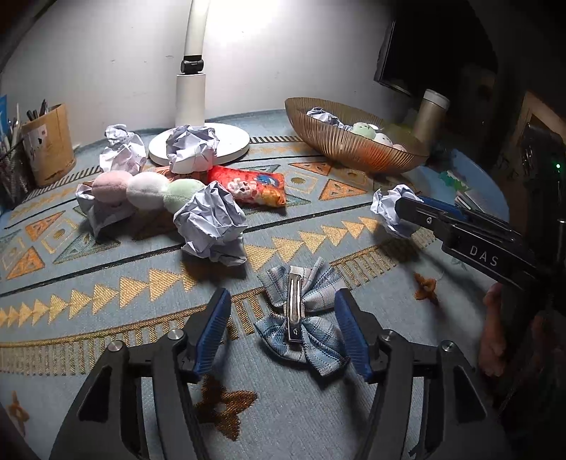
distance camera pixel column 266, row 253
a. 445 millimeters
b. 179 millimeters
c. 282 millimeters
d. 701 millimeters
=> b
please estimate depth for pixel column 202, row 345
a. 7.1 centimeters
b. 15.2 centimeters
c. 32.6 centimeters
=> a
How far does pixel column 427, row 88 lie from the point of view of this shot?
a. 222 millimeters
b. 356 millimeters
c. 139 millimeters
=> b
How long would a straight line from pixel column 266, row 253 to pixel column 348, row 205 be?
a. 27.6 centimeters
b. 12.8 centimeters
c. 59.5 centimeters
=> b
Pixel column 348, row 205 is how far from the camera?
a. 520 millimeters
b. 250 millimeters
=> b
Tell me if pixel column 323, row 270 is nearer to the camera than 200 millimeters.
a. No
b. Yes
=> b
